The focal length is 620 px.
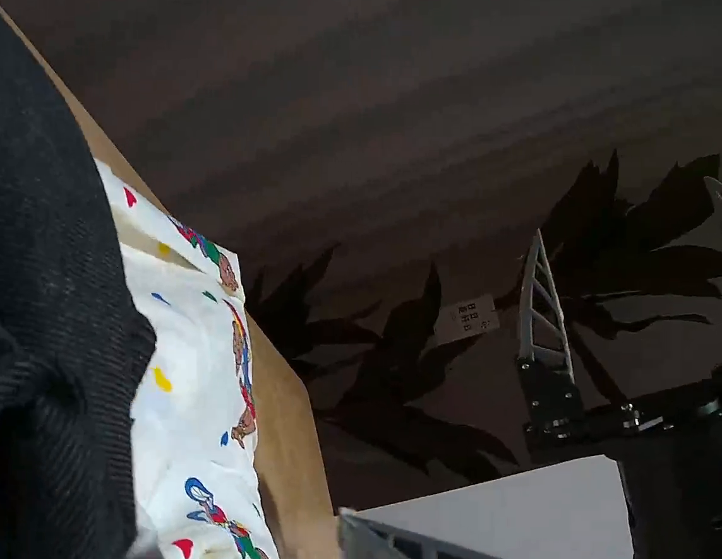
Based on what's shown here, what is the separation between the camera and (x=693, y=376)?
51.47 inches

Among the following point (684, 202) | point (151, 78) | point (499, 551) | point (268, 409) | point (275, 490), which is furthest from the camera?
point (684, 202)

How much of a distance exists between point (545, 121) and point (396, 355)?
0.530 metres

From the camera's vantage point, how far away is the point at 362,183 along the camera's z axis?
1279 millimetres

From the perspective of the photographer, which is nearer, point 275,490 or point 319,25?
point 275,490

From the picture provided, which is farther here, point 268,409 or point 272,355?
point 272,355

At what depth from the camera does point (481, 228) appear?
154.1 centimetres

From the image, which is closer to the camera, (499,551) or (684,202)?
(499,551)

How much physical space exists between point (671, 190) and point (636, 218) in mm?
79

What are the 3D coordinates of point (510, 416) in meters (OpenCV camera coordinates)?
(0.311, 0.272, 1.312)

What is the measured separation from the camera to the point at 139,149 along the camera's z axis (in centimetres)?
102.4

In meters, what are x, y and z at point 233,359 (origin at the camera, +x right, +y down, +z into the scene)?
(-0.058, 0.037, 0.290)

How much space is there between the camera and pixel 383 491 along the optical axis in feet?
4.144

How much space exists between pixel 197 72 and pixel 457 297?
0.683m

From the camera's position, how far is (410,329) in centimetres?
126.6

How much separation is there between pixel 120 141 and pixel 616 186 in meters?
1.015

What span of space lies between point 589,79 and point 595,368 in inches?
21.86

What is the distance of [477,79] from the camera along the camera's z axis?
1134mm

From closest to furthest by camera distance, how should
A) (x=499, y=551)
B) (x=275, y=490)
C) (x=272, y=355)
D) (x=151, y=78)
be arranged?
(x=275, y=490) → (x=272, y=355) → (x=499, y=551) → (x=151, y=78)

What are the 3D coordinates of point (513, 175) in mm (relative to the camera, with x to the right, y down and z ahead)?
(322, -220, 1401)

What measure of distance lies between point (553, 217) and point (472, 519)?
674 millimetres

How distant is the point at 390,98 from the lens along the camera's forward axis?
111.1 centimetres

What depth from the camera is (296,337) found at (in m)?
1.315
